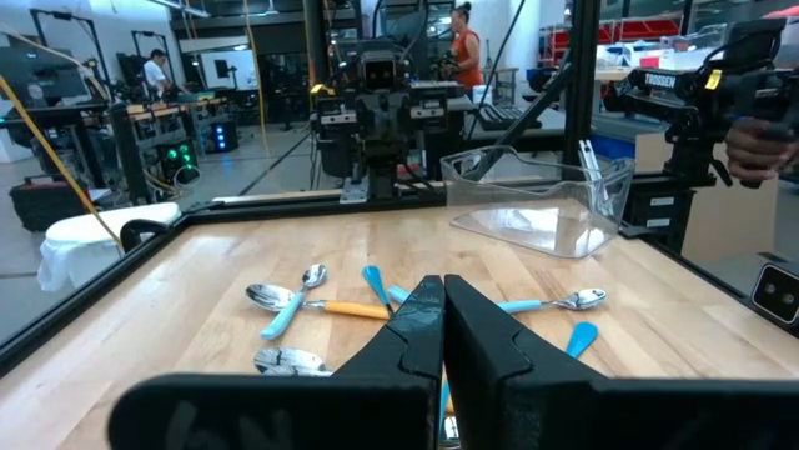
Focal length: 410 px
What tool-frame translation puts the tip on the blue handle located at (270, 333), in inches?

5.6 inches left, 7.0 inches down and 9.6 inches forward to get there.

How far is it, along the gripper's heading, from the fingertips to the light-blue handle located at (370, 270), in inches?

About 15.0 inches along the axis.

Compute the lateral displacement of the light-blue handle located at (370, 270) from the center of the fingertips. [inches]

That's 2.1 inches left.

